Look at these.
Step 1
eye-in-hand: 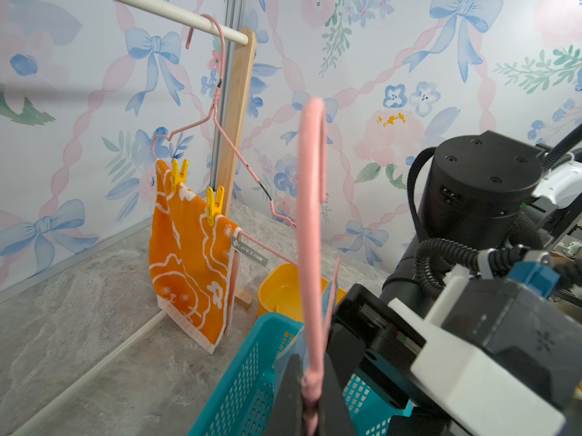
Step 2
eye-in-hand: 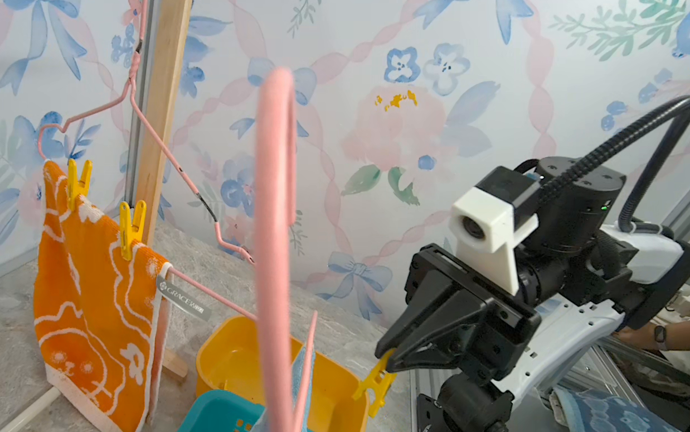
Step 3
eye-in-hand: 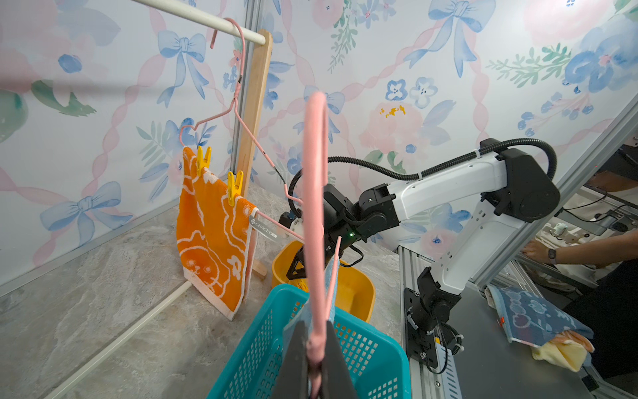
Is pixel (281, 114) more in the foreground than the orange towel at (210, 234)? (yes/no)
No
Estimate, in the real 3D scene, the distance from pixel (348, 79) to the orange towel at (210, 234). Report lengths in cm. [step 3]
Roughly 57.9cm
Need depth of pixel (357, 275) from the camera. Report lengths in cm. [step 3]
Roughly 59.0cm
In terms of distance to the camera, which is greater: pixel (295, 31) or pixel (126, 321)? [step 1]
Pixel (295, 31)
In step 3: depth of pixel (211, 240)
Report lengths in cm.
Roughly 44.7cm
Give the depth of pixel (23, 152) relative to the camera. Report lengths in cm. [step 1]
Roughly 43.5cm
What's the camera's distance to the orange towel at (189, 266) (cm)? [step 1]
Roughly 46.1cm
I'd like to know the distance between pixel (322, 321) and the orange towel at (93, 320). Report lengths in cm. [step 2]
Roughly 46.4cm
